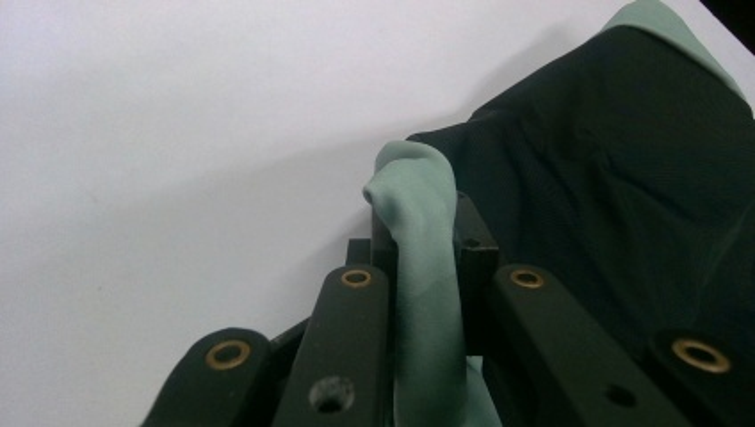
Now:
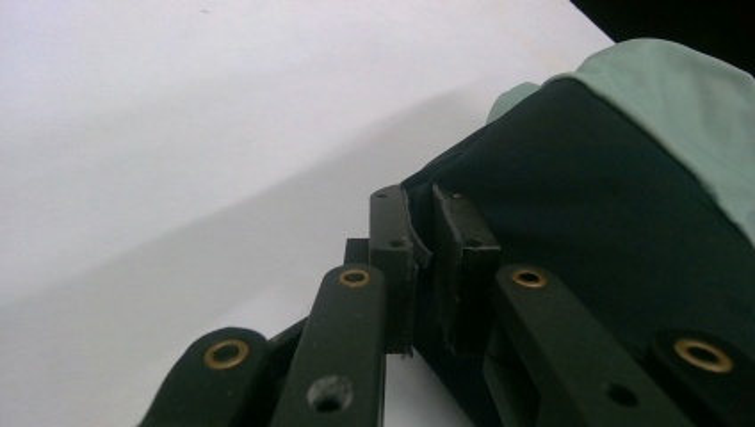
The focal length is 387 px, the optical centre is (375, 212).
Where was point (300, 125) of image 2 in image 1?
[414, 20]
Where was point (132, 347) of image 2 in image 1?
[337, 151]
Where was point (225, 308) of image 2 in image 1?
[386, 136]
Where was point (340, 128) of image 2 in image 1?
[443, 25]
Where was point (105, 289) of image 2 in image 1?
[314, 115]
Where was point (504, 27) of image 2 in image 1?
out of view
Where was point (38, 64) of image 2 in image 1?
out of view
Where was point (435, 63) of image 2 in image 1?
out of view
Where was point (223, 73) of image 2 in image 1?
out of view
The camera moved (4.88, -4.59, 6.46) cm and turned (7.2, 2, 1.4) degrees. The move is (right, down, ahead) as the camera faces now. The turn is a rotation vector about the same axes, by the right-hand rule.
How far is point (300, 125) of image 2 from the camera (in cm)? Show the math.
Same point in image 1: (414, 20)
Lens distortion: small
Without the rotation = (414, 20) rotated by (-7.2, -2, -1.4) degrees = (395, 77)
Disparity in x = 395 - 300 = 95 px
Pixels from centre = 395 - 375 = 20 px
Depth = (focal length * move right - pixels from centre * move ahead) / disparity = (387 * 4.88 - 20 * 6.46) / 95 = (1888.56 - 129.2) / 95 = 1759.36 / 95 = 18.5 cm
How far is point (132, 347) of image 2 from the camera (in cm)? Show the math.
Same point in image 1: (337, 151)
Lens distortion: small
Without the rotation = (337, 151) rotated by (-7.2, -2, -1.4) degrees = (323, 201)
Disparity in x = 323 - 132 = 191 px
Pixels from centre = 323 - 375 = -52 px
Depth = (focal length * move right - pixels from centre * move ahead) / disparity = (387 * 4.88 - (-52) * 6.46) / 191 = (1888.56 - (-335.92)) / 191 = 2224.48 / 191 = 11.6 cm
